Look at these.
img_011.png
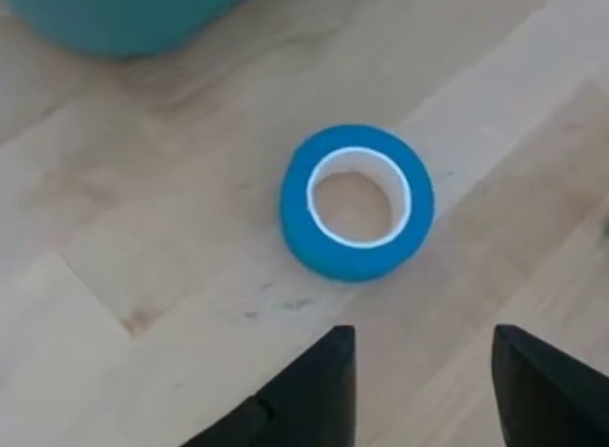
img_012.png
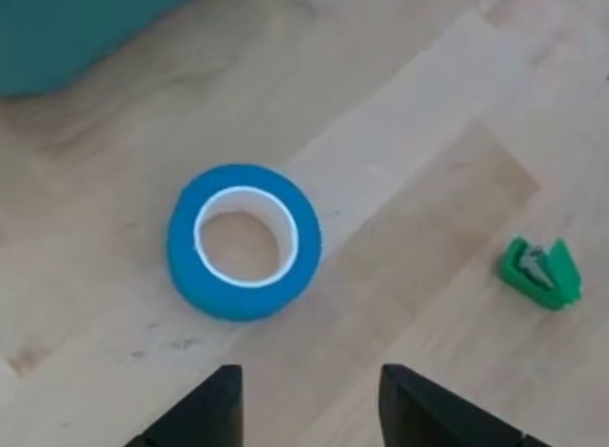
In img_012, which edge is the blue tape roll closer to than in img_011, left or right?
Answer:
Left.
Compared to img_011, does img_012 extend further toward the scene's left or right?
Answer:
Right.
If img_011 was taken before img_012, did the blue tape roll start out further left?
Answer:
No.
